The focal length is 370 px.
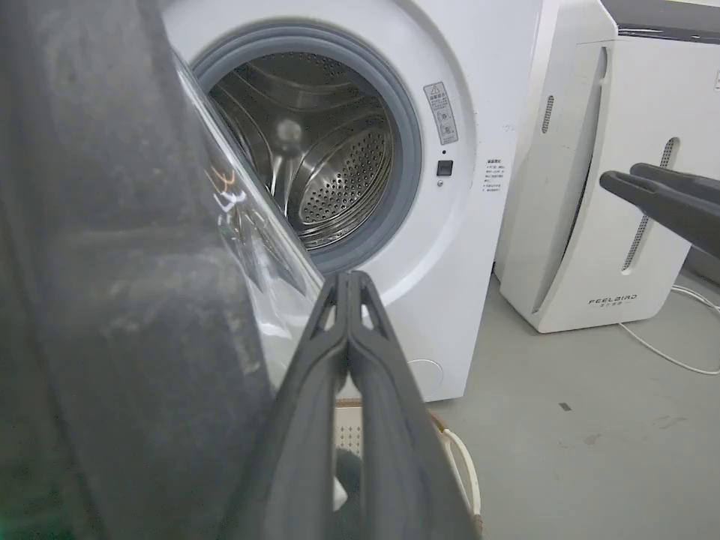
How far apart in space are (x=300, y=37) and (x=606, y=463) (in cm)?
81.6

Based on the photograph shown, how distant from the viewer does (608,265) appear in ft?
2.784

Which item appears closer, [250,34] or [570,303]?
[250,34]

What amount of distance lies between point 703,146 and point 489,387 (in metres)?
0.684

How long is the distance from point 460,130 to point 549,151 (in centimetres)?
45.6

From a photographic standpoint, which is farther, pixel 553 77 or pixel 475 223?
pixel 553 77

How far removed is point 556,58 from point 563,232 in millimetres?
382

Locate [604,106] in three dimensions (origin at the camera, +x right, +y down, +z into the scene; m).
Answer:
(0.464, -0.309, 0.677)

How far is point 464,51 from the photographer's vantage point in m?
0.427

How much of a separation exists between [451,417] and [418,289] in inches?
11.94

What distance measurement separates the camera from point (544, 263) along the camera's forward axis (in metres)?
0.885

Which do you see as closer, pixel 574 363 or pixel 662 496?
pixel 662 496

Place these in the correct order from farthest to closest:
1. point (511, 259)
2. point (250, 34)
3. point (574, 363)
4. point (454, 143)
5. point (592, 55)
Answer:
point (511, 259), point (574, 363), point (592, 55), point (454, 143), point (250, 34)

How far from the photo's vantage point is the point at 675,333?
3.135 ft

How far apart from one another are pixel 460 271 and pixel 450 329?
117mm

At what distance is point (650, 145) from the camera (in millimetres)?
716

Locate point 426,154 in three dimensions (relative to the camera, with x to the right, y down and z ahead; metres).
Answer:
(0.089, -0.158, 0.496)

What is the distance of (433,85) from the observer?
455mm

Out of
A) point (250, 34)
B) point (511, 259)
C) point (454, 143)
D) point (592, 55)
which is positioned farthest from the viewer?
point (511, 259)

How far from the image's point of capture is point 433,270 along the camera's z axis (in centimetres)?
56.8

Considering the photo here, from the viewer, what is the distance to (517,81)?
0.453 metres

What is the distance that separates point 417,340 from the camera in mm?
635

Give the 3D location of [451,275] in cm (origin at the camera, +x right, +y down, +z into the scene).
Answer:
(14.2, 1.0, 58.1)
